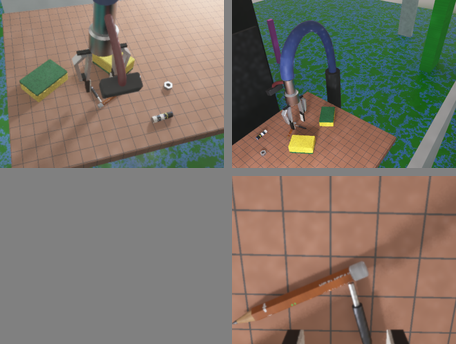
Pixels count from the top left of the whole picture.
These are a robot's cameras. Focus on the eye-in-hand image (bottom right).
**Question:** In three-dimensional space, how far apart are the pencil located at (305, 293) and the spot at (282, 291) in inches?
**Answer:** 0.8

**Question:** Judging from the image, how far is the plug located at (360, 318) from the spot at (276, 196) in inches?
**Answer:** 3.8

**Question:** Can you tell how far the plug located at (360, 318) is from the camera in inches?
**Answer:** 7.1

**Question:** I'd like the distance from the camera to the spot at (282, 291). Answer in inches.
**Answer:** 7.2

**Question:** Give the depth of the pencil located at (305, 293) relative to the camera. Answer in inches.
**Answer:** 6.7

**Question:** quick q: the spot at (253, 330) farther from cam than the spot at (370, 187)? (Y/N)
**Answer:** Y

